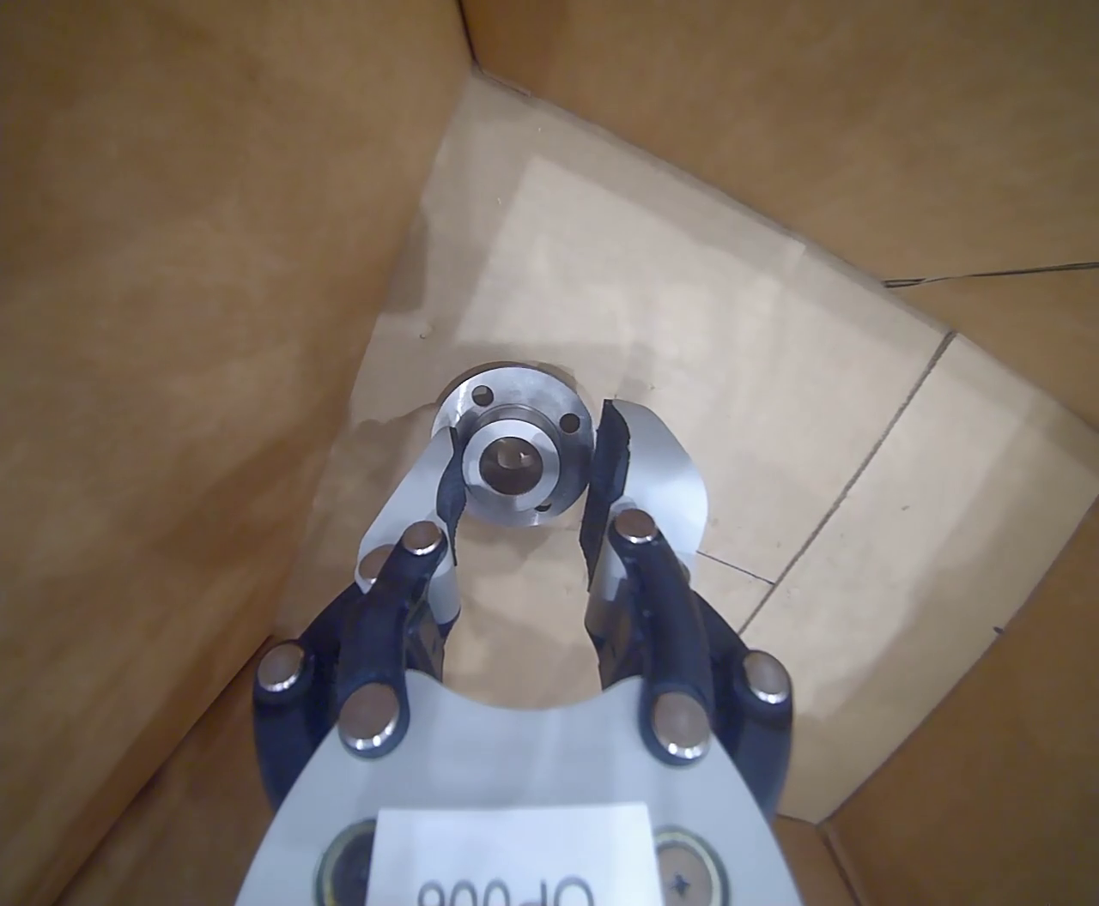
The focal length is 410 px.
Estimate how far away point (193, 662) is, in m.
0.11
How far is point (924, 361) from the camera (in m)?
0.13
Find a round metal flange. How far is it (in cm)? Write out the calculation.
Pixel: (525, 429)
Endpoints: (486, 367), (553, 517)
Size in the image = √((553 − 486)² + (517 − 367)²) = 164 px
Physical size ≈ 5.1 cm
Depth = focal length × physical size / size in the image = 410 × 5.1 / 164 = 12.8 cm
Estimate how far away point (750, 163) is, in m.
0.10
